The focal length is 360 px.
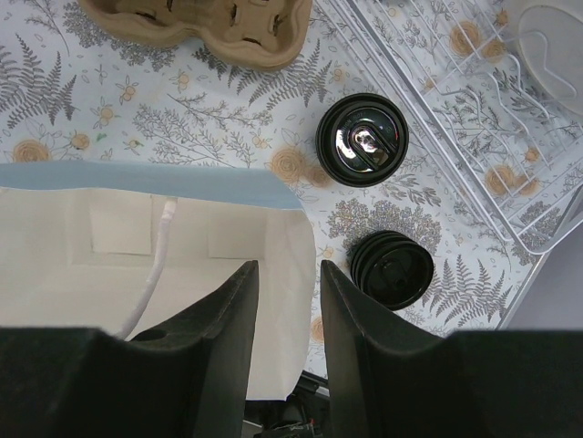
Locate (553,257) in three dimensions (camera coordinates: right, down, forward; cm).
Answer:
(36.8, 4.9, 49.8)

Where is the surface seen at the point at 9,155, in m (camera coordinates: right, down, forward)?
(-0.317, -0.076, 0.397)

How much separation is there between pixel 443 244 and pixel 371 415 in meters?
0.454

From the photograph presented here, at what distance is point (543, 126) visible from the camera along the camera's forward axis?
462mm

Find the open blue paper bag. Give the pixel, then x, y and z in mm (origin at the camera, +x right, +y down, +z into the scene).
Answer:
(182, 228), at (-131, 7, 428)

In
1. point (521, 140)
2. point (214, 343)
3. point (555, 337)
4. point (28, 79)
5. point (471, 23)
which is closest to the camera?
point (555, 337)

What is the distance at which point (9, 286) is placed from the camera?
10.35 inches

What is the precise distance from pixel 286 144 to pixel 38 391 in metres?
0.414

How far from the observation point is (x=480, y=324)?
504 mm

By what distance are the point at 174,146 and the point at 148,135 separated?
32mm

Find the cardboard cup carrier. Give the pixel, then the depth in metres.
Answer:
(209, 27), 0.345 metres

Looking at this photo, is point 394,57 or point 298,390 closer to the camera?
point 394,57

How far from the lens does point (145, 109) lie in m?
0.405

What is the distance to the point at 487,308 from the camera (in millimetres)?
501

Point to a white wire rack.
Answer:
(474, 119)

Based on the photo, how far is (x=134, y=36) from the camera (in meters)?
0.356

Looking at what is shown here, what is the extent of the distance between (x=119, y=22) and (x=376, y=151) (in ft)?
0.920

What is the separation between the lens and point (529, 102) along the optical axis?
454 mm

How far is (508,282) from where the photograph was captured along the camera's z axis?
19.57 inches
